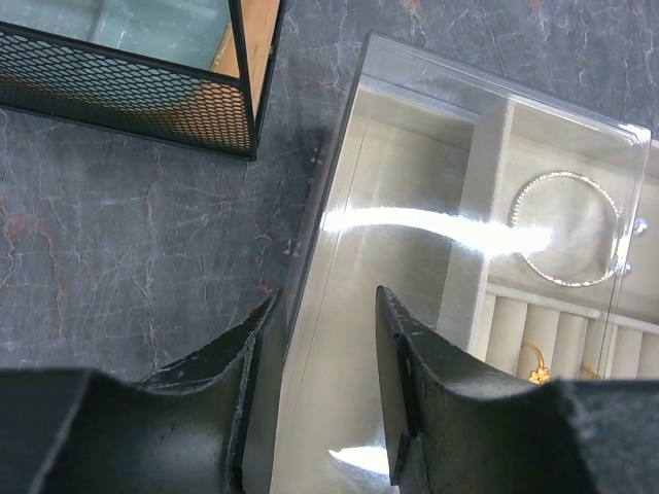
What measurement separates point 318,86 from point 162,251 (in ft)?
0.468

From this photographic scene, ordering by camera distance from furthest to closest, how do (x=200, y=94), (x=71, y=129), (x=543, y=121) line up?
1. (x=71, y=129)
2. (x=543, y=121)
3. (x=200, y=94)

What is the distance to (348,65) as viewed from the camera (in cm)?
26.8

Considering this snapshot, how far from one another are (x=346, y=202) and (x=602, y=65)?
0.252 metres

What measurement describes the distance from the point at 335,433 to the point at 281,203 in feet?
0.443

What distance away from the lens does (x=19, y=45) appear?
155mm

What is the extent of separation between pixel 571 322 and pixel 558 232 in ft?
0.166

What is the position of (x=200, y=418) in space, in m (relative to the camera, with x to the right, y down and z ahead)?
(-0.018, 0.023, 0.054)

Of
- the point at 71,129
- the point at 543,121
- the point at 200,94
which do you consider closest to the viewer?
the point at 200,94

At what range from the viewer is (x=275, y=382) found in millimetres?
116

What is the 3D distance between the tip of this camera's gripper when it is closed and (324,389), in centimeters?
6.7

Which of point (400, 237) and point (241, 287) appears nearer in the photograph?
point (400, 237)

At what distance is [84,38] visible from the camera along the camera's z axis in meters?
0.214

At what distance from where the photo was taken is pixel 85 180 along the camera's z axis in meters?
0.232

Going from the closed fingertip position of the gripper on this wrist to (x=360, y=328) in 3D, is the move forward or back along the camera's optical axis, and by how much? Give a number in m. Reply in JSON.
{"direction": "forward", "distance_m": 0.055}

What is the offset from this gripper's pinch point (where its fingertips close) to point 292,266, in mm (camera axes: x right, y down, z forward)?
(-24, -8, 100)

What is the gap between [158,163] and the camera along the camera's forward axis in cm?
24.0

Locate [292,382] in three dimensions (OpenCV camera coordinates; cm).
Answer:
(-2.0, 6.3, 18.9)

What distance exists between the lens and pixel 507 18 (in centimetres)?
29.3

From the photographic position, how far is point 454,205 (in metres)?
0.225

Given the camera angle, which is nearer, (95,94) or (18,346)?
(95,94)

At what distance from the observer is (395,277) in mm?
212

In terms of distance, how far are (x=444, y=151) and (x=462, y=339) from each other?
0.101 metres

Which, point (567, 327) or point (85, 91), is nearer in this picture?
point (85, 91)

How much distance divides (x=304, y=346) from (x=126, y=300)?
0.113 m

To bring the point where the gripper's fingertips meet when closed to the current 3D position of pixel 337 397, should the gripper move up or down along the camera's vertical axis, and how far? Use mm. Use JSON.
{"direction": "down", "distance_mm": 54}

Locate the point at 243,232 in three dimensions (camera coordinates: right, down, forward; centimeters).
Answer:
(-5.6, -1.0, 24.6)
